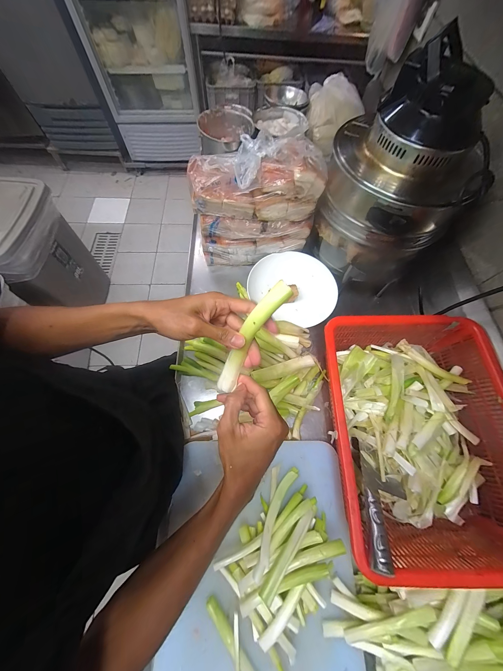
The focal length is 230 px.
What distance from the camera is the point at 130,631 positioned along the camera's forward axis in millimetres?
240

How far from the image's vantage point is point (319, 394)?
1.822 feet

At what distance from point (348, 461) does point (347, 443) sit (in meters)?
0.028

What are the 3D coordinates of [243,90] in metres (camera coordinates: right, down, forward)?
(-0.061, -1.836, 1.691)

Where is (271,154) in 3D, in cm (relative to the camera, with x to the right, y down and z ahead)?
(4.7, -41.9, 52.1)

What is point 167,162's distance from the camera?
2043 millimetres

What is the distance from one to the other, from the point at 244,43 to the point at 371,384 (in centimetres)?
246.1

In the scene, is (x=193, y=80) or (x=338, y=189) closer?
(x=338, y=189)

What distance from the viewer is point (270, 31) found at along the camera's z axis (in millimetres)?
1582

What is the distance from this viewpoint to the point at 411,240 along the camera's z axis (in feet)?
1.648

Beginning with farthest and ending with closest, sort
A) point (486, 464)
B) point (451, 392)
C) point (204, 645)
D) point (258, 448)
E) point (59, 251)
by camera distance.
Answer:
point (59, 251) → point (451, 392) → point (486, 464) → point (204, 645) → point (258, 448)

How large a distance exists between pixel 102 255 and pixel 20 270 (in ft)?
3.396

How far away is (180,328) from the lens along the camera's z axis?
0.252 m

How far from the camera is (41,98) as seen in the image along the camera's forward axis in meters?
1.655

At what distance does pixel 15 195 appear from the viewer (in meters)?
1.076

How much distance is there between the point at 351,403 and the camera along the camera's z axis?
0.491m

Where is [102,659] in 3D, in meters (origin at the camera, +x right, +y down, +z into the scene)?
(-0.152, 0.332, 0.231)

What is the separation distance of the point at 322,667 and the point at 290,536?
0.209m

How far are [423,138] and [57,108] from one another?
260.4 centimetres

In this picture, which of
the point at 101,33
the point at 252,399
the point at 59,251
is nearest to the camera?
the point at 252,399

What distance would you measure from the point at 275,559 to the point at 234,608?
0.108m

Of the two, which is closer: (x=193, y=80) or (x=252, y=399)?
(x=252, y=399)

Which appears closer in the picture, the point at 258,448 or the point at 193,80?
the point at 258,448
